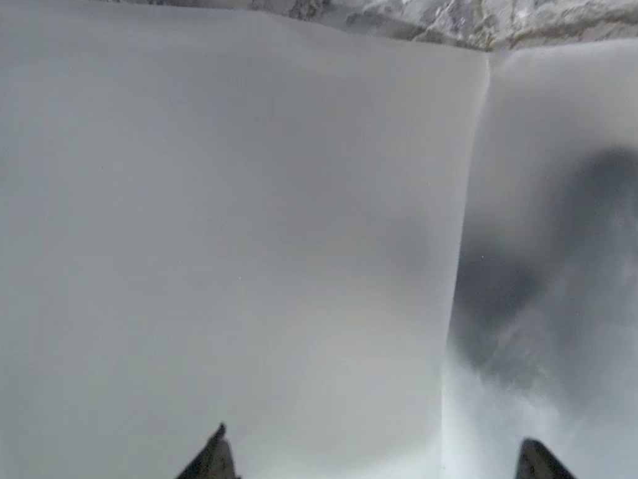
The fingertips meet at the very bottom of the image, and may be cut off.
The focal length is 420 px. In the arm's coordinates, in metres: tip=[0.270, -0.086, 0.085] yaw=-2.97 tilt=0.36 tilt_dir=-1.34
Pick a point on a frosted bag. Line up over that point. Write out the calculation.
Frosted bag: at (305, 174)
Where the gripper would land: (382, 342)
Error right in the picture ≈ -0.029 m
Error up in the picture ≈ 0.064 m
Picture right, in the arm's axes = (cos(yaw), sin(yaw)) = (cos(-2.97), sin(-2.97)) = (-0.985, -0.171)
Picture up, in the arm's axes = (-sin(yaw), cos(yaw)) = (0.171, -0.985)
Move = error right · picture right + error up · picture up = -0.029 · (-0.985, -0.171) + 0.064 · (0.171, -0.985) = (0.040, -0.058) m
Goal = tip + move = (0.270, -0.086) + (0.040, -0.058) = (0.310, -0.144) m
Length of the move = √(0.040² + (-0.058)²) = 0.070 m
Lined up to begin with (within 0.02 m)? 0.070 ≥ 0.02, so no
